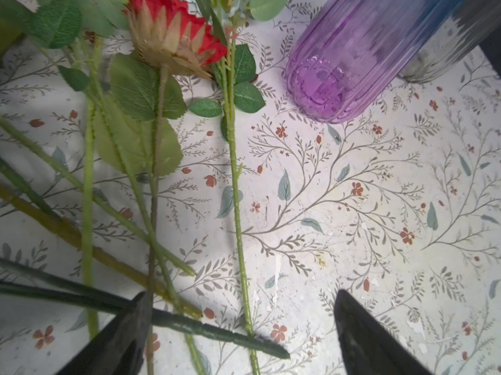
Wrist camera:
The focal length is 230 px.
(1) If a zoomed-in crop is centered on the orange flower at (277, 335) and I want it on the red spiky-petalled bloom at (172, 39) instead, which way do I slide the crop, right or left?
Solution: left
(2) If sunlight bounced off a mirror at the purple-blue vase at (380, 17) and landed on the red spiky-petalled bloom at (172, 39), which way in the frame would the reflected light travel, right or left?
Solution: left
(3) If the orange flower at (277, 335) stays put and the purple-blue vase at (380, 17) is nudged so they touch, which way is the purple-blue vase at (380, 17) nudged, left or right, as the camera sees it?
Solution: left
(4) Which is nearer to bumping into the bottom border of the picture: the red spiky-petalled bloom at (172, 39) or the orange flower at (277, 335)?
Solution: the orange flower
